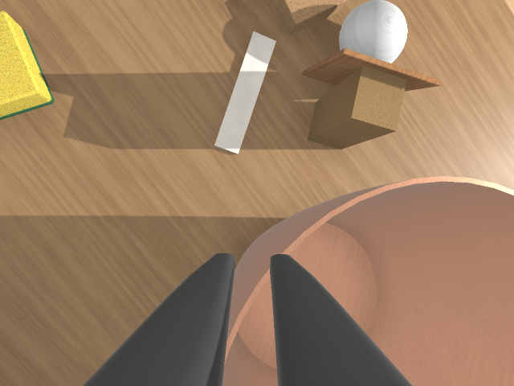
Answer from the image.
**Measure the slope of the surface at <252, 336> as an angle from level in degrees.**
0

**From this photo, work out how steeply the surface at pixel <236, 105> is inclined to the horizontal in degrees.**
0

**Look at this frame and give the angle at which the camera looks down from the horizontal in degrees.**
79

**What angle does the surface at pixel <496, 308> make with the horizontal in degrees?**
82

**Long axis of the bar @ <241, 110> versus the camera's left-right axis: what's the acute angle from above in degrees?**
71

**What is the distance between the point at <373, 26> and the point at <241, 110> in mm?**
148

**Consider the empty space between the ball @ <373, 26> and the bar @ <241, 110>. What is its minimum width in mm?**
66

